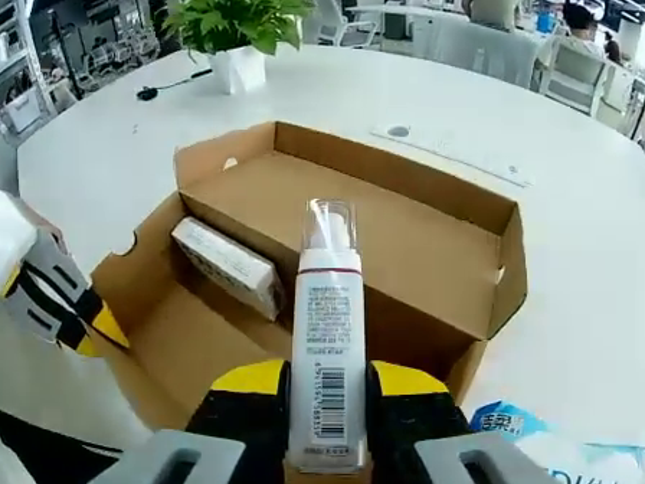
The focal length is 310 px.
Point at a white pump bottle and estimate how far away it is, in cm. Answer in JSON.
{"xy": [324, 323], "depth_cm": 10.4}
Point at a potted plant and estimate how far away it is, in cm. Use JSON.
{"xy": [236, 13], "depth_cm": 55.5}
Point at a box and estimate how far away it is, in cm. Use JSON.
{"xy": [408, 208], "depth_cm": 29.5}
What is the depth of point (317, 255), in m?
0.12
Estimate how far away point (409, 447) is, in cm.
5.7
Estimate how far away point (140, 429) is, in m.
0.20
